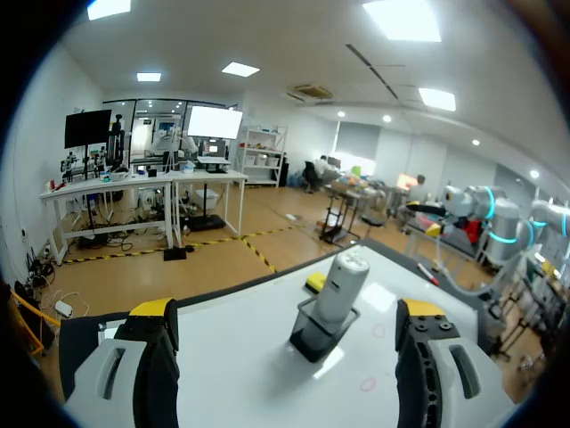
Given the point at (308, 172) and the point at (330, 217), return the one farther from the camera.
point at (308, 172)
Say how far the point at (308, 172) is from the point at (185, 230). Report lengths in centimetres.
409
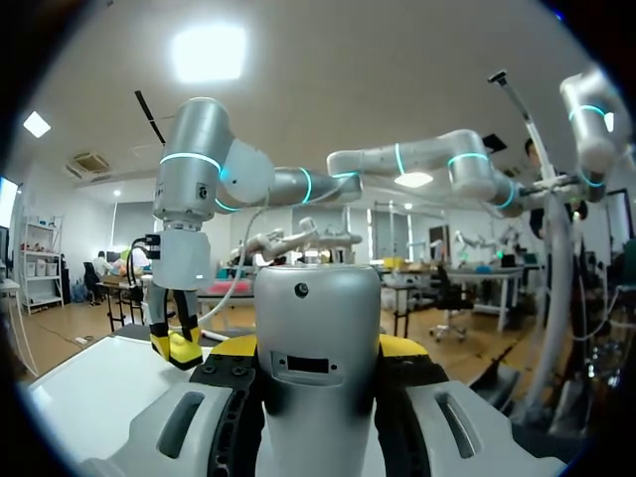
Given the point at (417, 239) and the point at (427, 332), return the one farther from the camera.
point at (417, 239)
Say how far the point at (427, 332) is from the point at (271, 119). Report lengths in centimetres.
337
